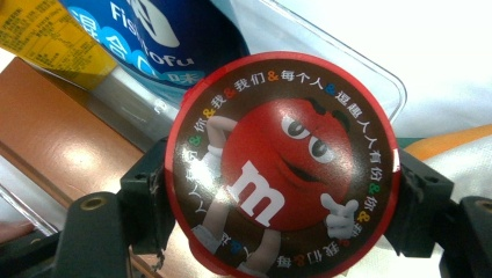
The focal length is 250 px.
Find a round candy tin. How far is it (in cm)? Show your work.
Location: (282, 166)
Edges: (165, 164), (398, 164)
Size in pixels = 398 - 165 = 233 px
Real size: about 7.1 cm
Depth = focal length * real size / size in pixels = 250 * 7.1 / 233 = 7.6 cm
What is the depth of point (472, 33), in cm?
20.2
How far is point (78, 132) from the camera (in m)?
0.137
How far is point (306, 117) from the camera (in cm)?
7.8
